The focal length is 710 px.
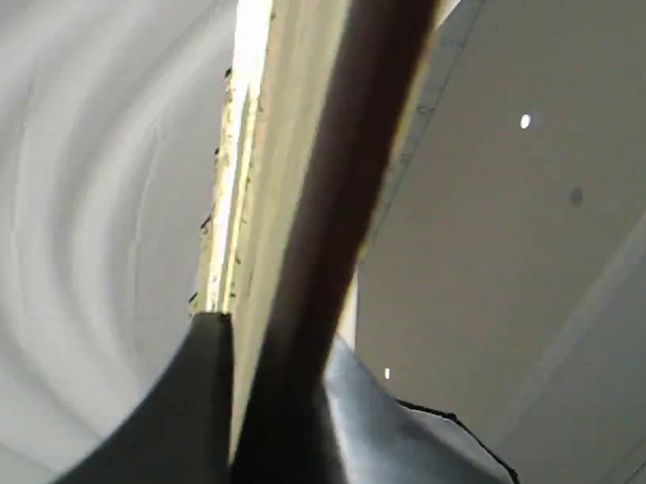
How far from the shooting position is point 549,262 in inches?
131.52

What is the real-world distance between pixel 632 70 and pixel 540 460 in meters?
1.985

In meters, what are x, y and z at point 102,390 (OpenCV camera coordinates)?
(-0.550, 0.371, 1.771)

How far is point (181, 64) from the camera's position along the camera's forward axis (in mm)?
1353

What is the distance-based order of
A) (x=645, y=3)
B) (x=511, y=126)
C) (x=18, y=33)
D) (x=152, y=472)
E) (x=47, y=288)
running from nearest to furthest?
(x=152, y=472)
(x=18, y=33)
(x=47, y=288)
(x=645, y=3)
(x=511, y=126)

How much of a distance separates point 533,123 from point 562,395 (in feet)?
4.063

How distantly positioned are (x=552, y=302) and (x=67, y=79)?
262.6 cm

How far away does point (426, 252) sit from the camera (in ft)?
14.370

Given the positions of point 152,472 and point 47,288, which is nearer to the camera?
point 152,472

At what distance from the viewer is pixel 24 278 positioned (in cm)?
149.6

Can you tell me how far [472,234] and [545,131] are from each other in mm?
831

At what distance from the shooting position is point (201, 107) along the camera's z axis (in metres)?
1.421

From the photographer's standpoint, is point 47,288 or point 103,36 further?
point 47,288

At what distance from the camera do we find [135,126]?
54.85 inches

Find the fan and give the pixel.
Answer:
[349, 154]

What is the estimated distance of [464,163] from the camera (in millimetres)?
3880

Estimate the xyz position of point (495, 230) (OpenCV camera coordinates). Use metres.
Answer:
(0.853, -0.064, 3.687)

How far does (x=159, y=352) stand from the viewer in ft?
5.805
